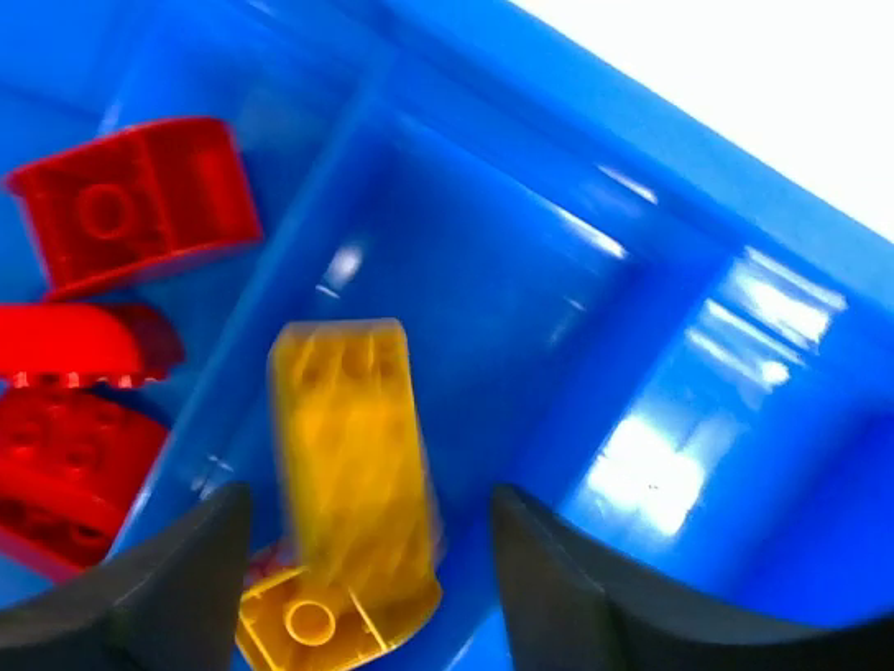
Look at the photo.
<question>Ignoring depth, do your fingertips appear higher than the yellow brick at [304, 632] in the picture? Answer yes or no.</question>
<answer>yes</answer>
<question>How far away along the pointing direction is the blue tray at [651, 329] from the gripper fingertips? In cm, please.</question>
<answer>3.1 cm</answer>
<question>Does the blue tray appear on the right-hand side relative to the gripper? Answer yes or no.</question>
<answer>yes</answer>
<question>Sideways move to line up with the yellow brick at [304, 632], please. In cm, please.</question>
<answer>left: 1.8 cm</answer>
